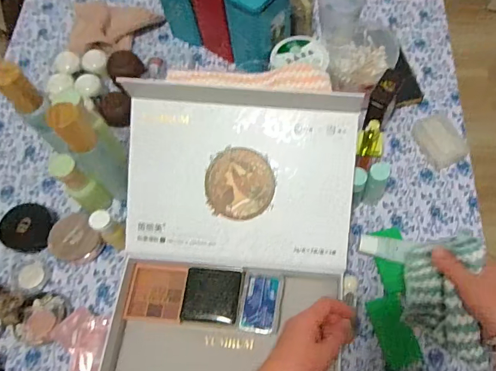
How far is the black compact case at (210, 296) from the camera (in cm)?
51.0
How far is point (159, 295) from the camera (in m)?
0.506
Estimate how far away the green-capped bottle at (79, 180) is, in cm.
53.2
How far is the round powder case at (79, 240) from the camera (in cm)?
54.3
